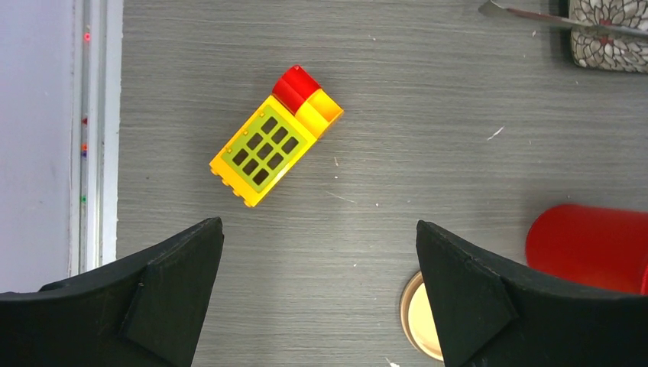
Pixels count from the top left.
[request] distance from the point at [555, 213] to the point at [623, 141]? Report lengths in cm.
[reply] The point at [623, 141] lies at a distance from the point at [555, 213] of about 13 cm.
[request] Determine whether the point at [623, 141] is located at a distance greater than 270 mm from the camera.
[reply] Yep
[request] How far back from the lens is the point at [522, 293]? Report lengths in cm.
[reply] From the viewpoint of this photo, the point at [522, 293] is 7 cm away.
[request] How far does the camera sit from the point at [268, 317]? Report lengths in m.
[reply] From the lens, the point at [268, 317] is about 0.38 m away.
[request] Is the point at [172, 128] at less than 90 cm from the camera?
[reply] Yep
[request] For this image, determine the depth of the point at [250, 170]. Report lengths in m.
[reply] The range from the camera to the point at [250, 170] is 0.34 m.
